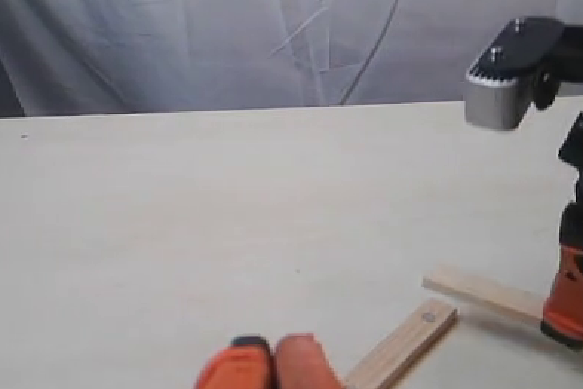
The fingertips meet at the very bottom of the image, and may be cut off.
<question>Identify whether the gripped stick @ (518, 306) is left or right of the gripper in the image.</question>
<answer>Right.</answer>
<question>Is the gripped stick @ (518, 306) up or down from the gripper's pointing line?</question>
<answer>Down.</answer>
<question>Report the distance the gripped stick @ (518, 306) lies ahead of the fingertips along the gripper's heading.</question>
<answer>275 millimetres.</answer>
